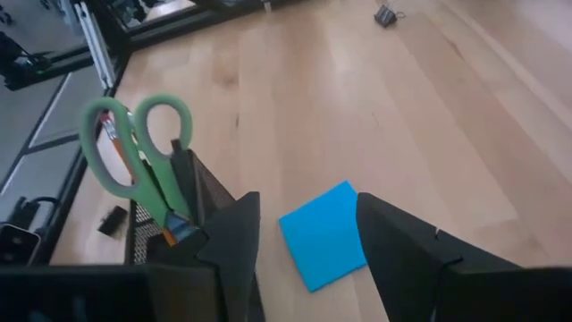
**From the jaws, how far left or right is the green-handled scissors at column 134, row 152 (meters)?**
left: 0.120

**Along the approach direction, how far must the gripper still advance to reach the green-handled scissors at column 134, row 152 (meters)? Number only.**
0.099

